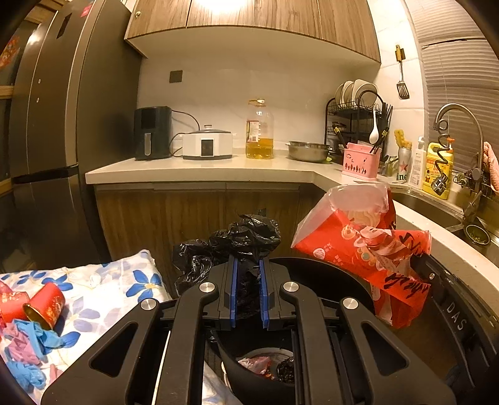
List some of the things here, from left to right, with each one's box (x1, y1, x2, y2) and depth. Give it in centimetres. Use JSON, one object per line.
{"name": "black air fryer", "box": [134, 106, 172, 160], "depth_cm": 89.8}
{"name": "white rice cooker", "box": [182, 125, 233, 160], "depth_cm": 87.9}
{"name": "cooking oil bottle", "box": [246, 98, 274, 159], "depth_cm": 99.5}
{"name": "metal bowl", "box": [286, 141, 331, 163], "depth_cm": 102.7}
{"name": "pink plastic basket", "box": [342, 143, 381, 181], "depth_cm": 66.1}

